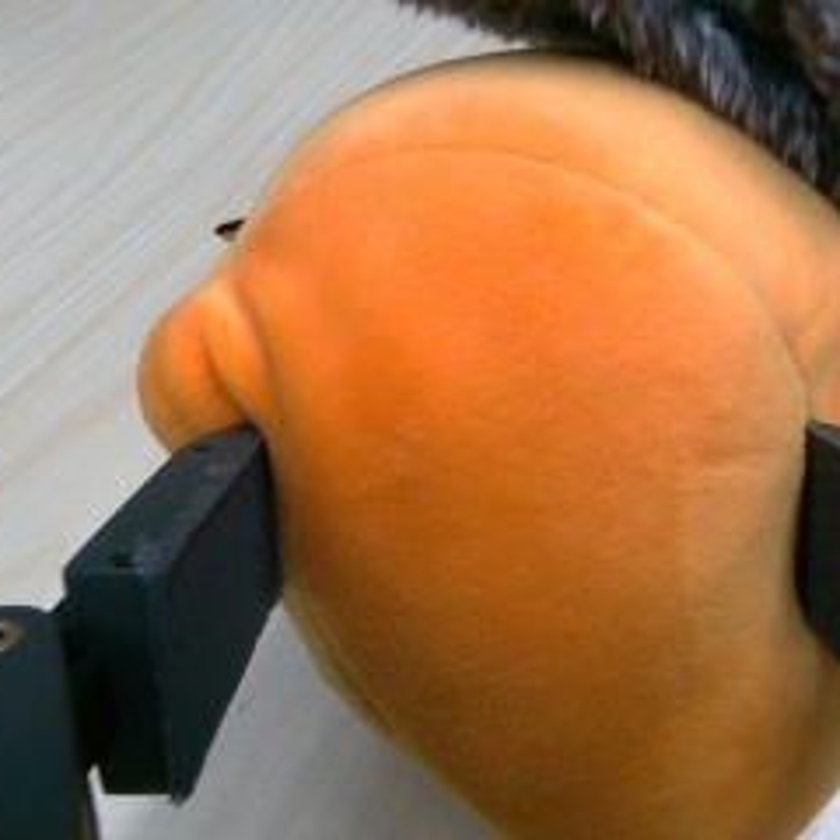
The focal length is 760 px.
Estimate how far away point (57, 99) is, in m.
0.335
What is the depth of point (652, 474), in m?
0.078
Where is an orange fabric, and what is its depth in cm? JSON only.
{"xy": [533, 316], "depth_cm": 7.8}
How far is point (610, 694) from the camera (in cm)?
8.1
